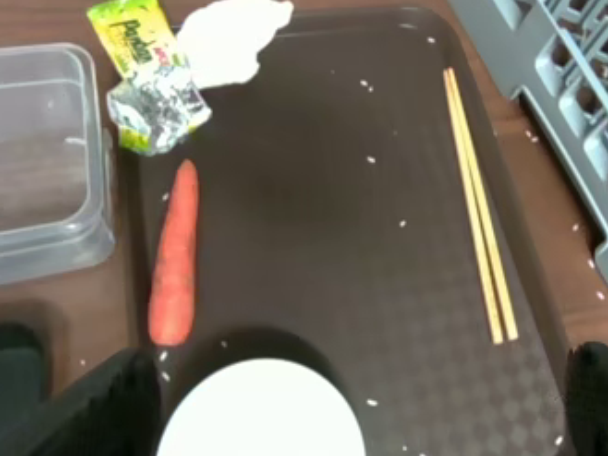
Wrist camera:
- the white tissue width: 2.6 in
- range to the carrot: 15.6 in
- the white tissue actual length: 3.8 in
